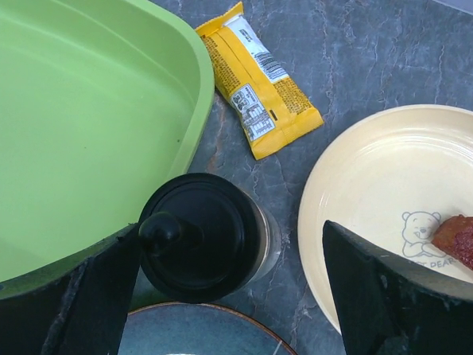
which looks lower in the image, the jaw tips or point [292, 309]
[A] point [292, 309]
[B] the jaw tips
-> [A]
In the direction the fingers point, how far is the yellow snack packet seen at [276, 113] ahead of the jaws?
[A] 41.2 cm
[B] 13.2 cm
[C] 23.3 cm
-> [B]
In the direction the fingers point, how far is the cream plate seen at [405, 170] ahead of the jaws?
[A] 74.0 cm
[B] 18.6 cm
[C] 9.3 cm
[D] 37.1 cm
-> [C]
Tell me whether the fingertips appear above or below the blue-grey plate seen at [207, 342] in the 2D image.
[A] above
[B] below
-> [A]
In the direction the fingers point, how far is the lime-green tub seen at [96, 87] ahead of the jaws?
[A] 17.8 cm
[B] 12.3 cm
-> [A]
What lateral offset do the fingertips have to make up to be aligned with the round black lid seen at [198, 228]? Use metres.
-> Left by 0.011 m.
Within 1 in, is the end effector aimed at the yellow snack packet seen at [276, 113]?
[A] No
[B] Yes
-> [A]
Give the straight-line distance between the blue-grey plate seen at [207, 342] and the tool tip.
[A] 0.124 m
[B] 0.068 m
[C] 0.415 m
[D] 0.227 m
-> [A]
